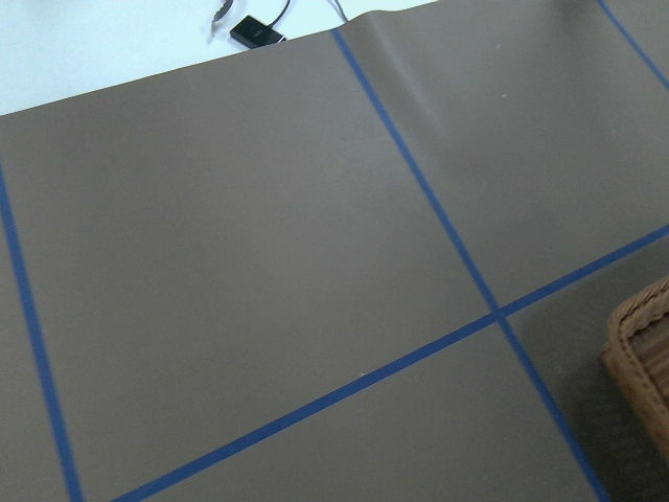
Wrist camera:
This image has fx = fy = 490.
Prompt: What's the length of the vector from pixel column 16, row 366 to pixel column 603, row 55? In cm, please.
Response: ~77.7 cm

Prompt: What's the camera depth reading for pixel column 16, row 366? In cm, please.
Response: ~41.3 cm

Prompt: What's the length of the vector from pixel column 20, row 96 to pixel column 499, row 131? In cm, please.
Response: ~61.1 cm

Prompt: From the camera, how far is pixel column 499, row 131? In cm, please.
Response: ~58.4 cm

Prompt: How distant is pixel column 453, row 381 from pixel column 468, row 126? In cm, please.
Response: ~30.3 cm

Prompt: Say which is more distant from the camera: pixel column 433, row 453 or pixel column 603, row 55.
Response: pixel column 603, row 55

